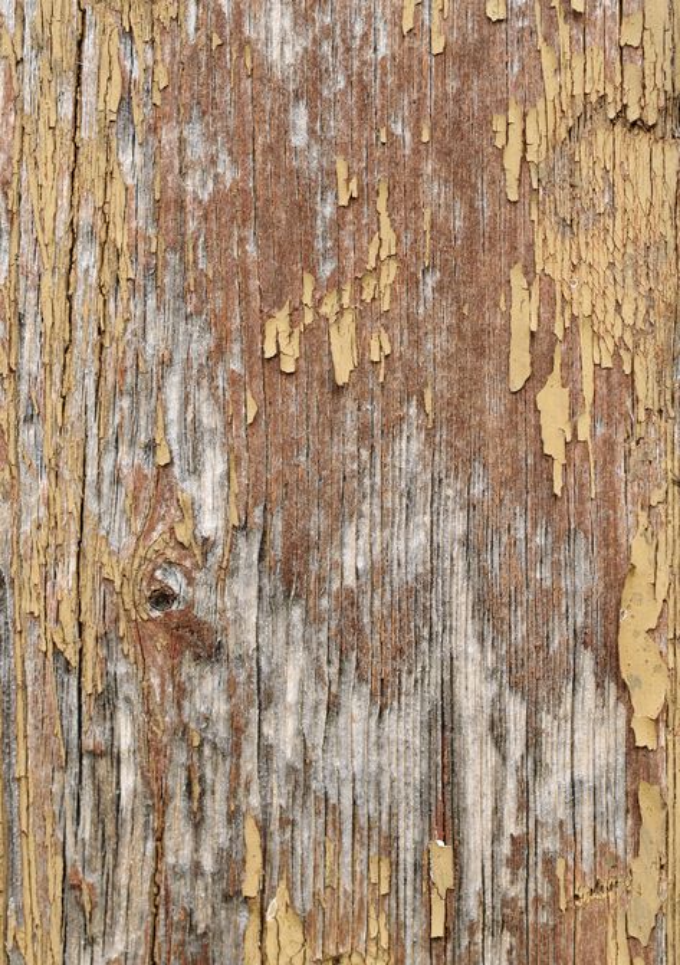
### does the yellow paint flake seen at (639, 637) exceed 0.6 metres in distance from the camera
No.

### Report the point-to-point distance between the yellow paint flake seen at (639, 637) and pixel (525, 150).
Approximately 0.096 metres.

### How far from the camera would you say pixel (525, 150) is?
Approximately 0.292 metres.

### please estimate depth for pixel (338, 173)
Approximately 0.291 metres.

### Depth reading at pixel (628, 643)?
Approximately 0.294 metres.

